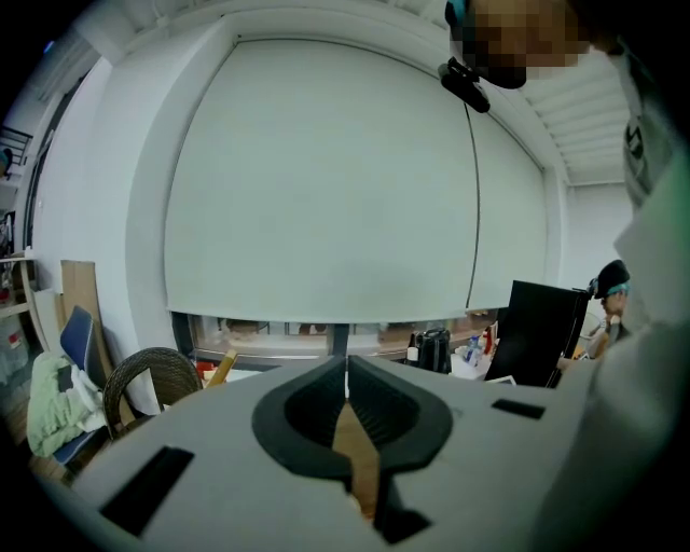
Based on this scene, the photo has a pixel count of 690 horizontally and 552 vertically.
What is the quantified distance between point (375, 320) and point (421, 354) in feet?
1.161

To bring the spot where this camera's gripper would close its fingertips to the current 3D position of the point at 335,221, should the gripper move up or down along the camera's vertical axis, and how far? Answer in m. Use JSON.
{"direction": "up", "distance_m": 0.288}

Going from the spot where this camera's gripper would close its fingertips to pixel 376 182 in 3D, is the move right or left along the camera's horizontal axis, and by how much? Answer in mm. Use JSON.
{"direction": "right", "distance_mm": 145}

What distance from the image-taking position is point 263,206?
2.029 feet

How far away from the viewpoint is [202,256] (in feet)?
1.919

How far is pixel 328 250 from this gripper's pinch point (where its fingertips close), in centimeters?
61.8

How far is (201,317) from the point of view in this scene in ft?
2.820

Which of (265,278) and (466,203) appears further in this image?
(466,203)

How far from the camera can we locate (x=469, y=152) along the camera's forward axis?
0.809 metres

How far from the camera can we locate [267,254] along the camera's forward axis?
2.131ft

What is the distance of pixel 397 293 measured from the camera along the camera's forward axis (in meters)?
0.802

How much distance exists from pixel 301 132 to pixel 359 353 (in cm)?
131.9

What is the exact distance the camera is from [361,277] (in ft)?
2.458

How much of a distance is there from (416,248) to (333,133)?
2.317 ft

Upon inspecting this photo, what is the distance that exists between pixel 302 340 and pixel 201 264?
2.735ft

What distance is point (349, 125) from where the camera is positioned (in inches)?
25.13

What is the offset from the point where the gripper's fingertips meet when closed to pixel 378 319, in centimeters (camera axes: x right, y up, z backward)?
(16.6, -17.3, -68.8)

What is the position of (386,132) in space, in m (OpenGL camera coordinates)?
(0.220, 0.754, -0.680)

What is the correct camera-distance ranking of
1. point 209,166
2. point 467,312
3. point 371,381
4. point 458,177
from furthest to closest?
point 467,312 → point 458,177 → point 209,166 → point 371,381

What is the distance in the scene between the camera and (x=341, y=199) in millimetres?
683

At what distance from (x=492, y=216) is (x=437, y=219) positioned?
0.600m

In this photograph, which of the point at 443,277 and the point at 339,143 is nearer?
the point at 339,143

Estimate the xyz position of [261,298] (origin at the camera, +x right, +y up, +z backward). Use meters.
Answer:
(-0.364, -0.101, -0.665)

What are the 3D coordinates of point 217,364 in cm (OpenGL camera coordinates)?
(-74.7, -52.9, -74.0)

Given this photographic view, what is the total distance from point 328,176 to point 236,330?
1279 mm

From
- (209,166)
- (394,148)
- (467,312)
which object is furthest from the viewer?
(467,312)

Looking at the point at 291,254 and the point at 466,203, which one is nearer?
the point at 291,254
